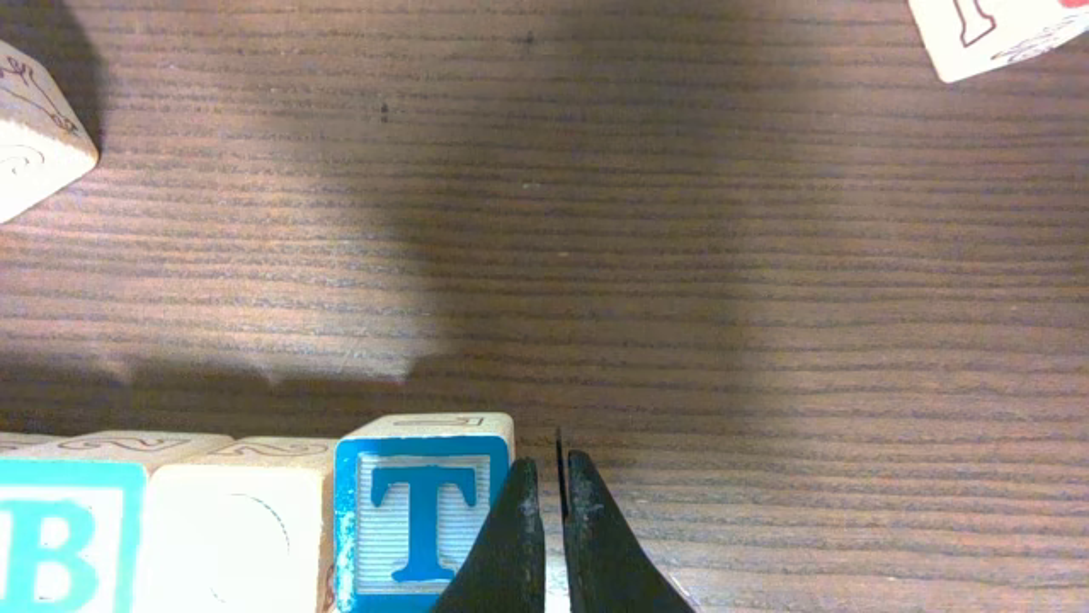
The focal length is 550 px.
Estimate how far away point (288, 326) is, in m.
0.12
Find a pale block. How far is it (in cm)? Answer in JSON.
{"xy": [235, 559], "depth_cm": 9.1}
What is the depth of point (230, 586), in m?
0.09
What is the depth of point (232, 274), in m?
0.12
